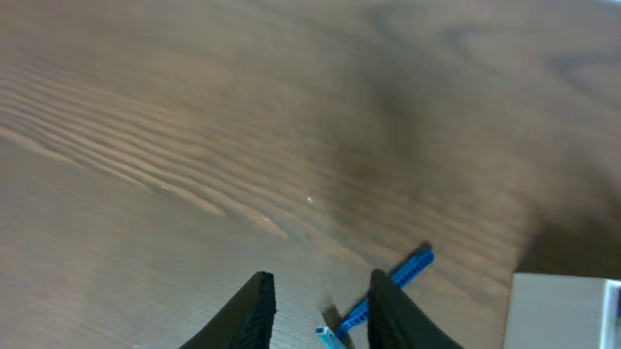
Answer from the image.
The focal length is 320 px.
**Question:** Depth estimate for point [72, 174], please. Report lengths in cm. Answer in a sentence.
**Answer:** The z-distance from the camera to point [72, 174] is 29.8 cm.

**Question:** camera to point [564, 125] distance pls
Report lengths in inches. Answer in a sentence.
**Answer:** The range from the camera to point [564, 125] is 11.7 in.

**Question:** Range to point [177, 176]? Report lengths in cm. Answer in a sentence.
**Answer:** Measured from the camera, point [177, 176] is 29.4 cm away.

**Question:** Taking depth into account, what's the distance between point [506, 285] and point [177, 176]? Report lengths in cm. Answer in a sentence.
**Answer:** The distance separating point [506, 285] and point [177, 176] is roughly 30.4 cm.

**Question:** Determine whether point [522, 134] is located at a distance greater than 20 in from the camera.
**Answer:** no

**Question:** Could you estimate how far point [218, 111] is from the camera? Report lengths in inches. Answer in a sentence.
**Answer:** The z-distance from the camera to point [218, 111] is 12.2 in.

